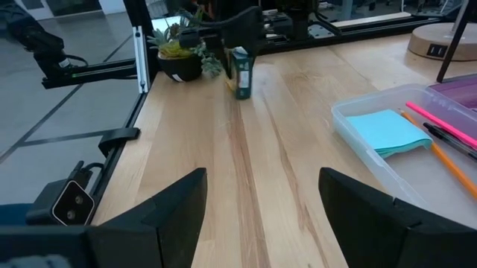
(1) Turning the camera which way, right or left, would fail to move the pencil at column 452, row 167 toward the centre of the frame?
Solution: left
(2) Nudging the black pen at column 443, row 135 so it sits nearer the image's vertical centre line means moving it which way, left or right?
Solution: left
